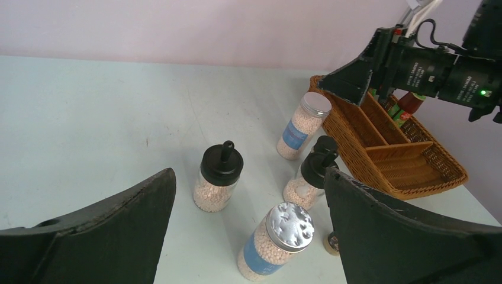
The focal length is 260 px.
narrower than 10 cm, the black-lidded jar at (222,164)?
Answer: Yes.
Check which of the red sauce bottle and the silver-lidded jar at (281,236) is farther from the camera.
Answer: The red sauce bottle.
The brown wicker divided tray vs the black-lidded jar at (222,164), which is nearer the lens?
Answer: The black-lidded jar.
